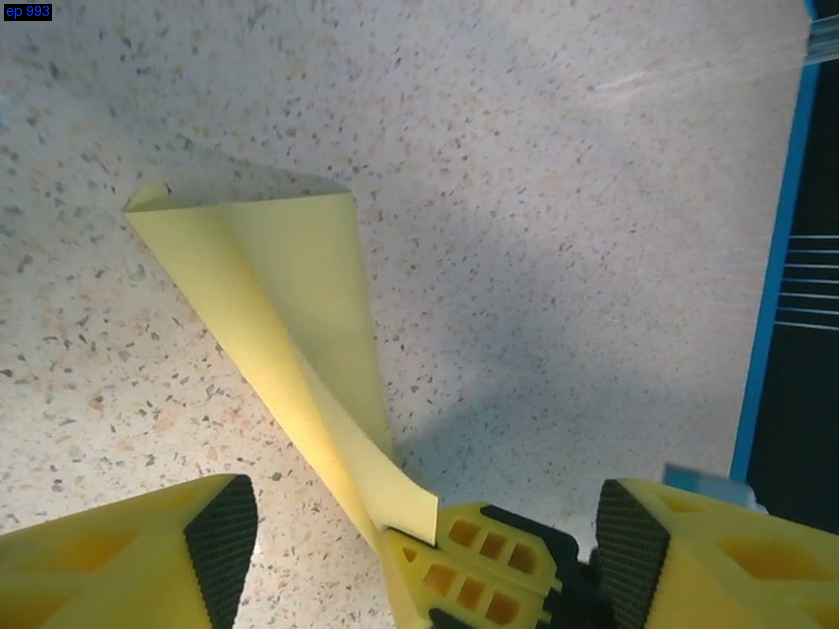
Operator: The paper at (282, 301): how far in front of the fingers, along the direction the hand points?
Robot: Approx. 9.7 cm
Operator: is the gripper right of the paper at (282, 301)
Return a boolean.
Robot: True
